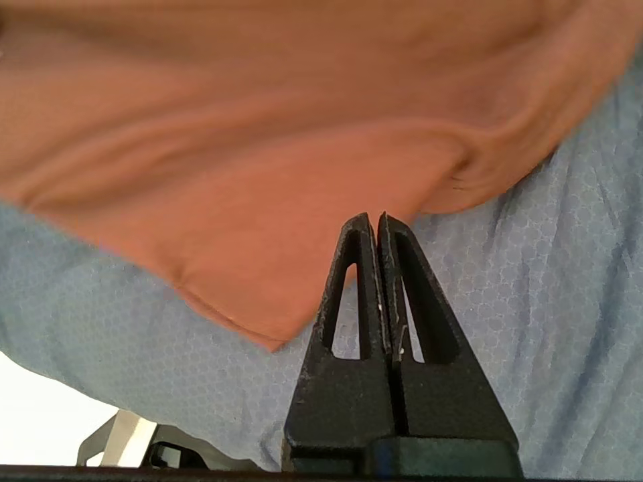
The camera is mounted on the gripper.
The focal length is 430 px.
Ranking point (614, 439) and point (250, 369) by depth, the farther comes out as point (250, 369).
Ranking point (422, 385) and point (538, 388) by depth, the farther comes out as point (538, 388).
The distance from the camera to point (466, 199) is nine inches.
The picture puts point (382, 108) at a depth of eight inches.
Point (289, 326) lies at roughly nine inches from the camera.
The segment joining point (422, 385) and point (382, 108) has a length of six inches.
